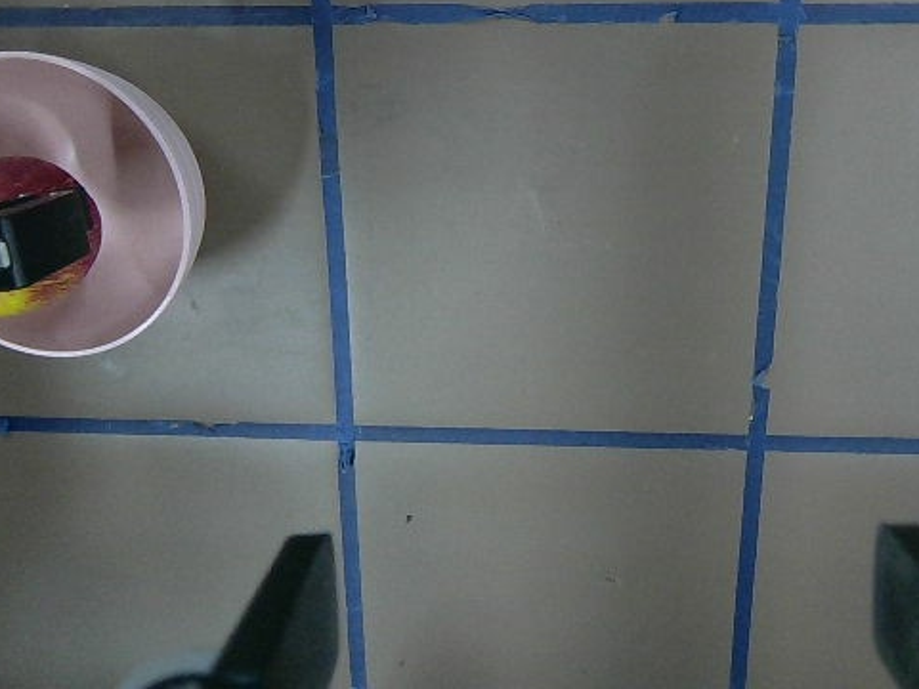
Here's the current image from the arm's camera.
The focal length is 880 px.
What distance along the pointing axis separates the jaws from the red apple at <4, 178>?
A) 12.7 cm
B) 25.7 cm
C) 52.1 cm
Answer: B
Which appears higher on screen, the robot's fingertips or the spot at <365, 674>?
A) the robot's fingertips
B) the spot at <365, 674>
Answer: A
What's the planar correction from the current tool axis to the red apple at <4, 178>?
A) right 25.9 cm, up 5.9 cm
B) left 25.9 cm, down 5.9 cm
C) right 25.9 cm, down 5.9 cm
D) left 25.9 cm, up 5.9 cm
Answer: D
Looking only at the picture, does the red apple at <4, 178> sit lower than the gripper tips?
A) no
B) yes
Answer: A
